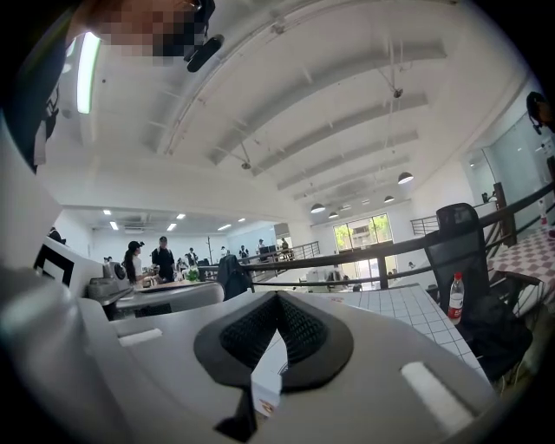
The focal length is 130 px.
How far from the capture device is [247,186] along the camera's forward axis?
436.5cm

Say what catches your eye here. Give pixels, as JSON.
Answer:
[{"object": "water bottle", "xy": [454, 297]}]

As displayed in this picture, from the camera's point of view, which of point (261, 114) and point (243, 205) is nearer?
point (261, 114)

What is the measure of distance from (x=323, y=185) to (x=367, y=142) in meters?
2.55

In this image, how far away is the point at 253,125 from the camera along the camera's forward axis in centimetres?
239.6

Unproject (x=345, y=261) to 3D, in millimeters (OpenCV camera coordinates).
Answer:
(530, 297, 952)

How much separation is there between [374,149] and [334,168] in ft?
5.09

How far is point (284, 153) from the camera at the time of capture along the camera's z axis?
368.9 cm

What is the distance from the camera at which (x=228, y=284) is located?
4.515 feet

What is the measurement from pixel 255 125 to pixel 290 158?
5.568 ft

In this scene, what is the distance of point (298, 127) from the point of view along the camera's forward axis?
110.81 inches

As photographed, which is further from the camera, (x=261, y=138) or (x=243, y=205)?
(x=243, y=205)

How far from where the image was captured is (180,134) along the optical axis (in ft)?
6.88

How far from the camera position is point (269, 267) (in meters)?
1.34

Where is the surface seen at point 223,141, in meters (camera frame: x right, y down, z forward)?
(-1.336, -1.991, 2.727)

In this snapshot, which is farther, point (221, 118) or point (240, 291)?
point (221, 118)

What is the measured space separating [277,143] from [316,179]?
95.68 inches

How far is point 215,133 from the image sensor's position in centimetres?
242.2
